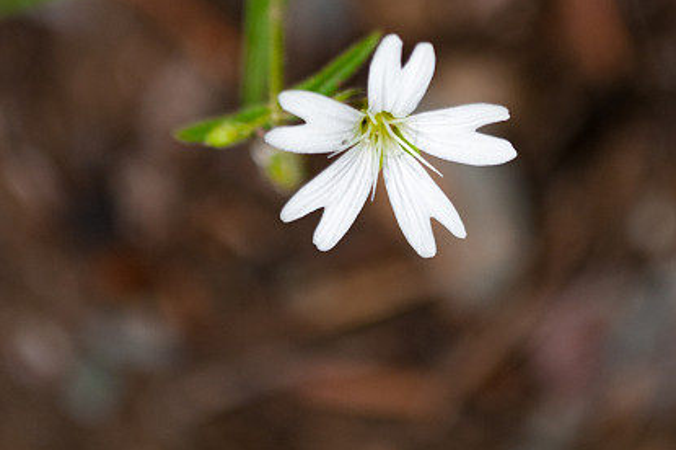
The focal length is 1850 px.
The white flower at (x=386, y=149) is how far from the camera? No need to be exact.
152 millimeters

Could you check if the white petal at (x=461, y=134) is closer to the camera than 110 millimeters? True or false?
false

Tell me how far into the scene point (x=640, y=232) sits, measured from the camera. No need to be exact.
237 millimeters

how far the white flower at (x=386, y=149) from the white petal at (x=461, y=134)
No need to be exact.
9 millimeters

Could you estimate how far point (x=478, y=308) is from the camera? No need to be exact.
234 millimeters

I want to know how far point (x=478, y=308) is from point (x=640, y=232). No need to be exact.
23 millimeters

Find the distance between point (x=65, y=224) and the camera. No need to be exact.
232 millimeters

Compute the norm of the vector from point (x=65, y=224) to point (x=595, y=57). No need to be exact.
70 millimeters

